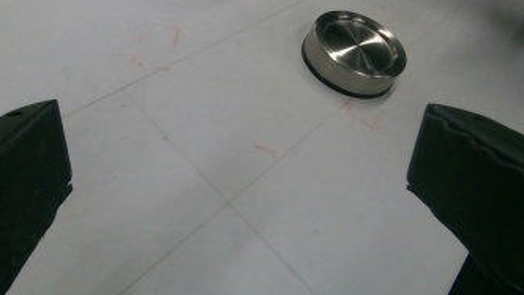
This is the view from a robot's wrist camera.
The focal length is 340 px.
Operator: Is the lid more than 0.2 m in width?
Robot: Nope.
